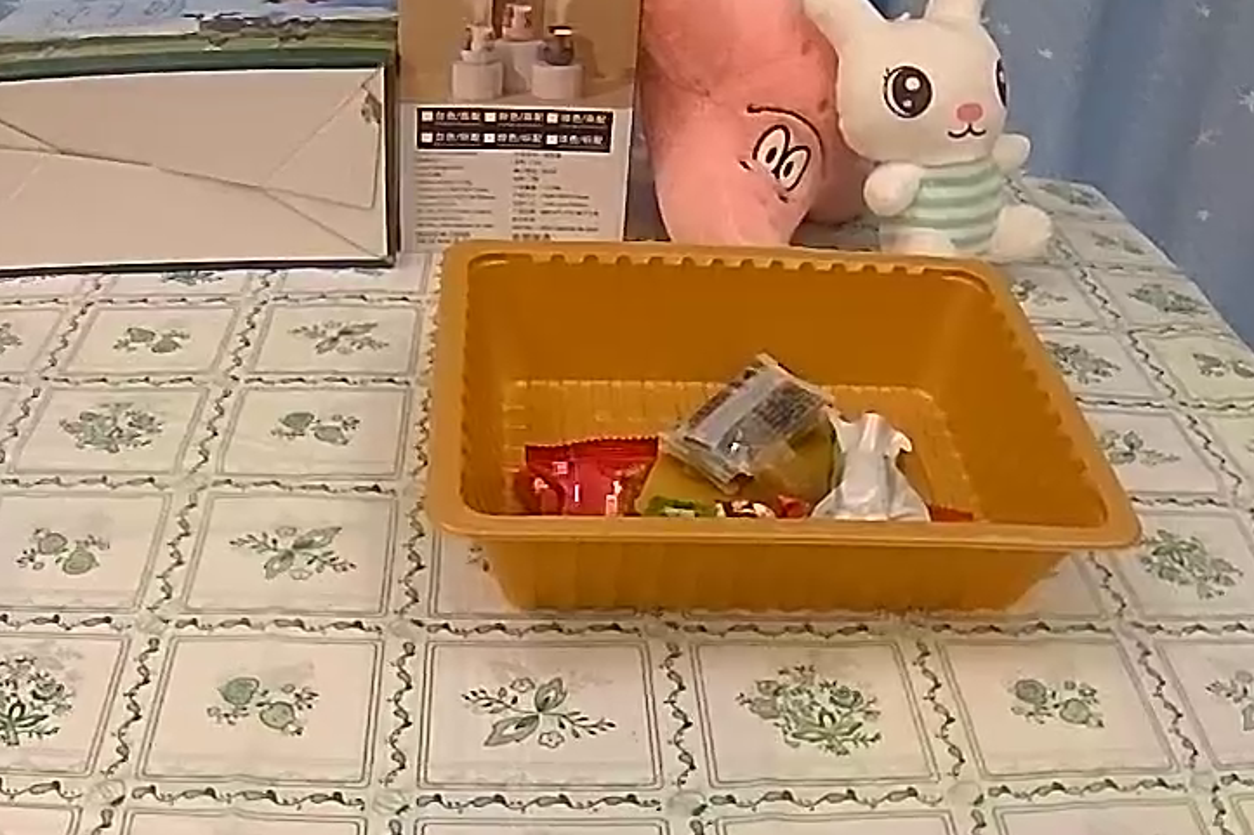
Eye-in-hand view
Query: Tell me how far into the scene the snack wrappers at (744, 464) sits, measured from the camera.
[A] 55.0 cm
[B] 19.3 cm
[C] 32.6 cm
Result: A
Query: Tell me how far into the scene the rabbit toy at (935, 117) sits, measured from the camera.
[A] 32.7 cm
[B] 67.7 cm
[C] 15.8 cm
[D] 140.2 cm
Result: B
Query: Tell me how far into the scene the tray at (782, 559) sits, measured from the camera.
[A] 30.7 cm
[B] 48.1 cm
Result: B
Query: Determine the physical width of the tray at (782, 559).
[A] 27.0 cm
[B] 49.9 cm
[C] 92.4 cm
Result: A
